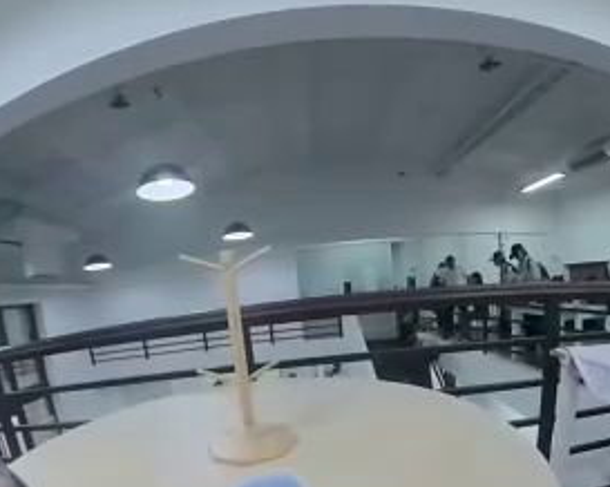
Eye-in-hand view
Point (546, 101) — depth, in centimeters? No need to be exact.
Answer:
approximately 406 centimeters
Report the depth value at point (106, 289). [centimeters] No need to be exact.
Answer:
approximately 532 centimeters
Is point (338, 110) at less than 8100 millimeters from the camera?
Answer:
yes
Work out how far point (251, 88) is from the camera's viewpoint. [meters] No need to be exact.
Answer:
approximately 3.83 meters
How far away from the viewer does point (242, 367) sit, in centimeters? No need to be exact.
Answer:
approximately 52 centimeters
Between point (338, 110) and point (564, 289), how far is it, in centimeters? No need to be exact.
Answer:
approximately 383 centimeters
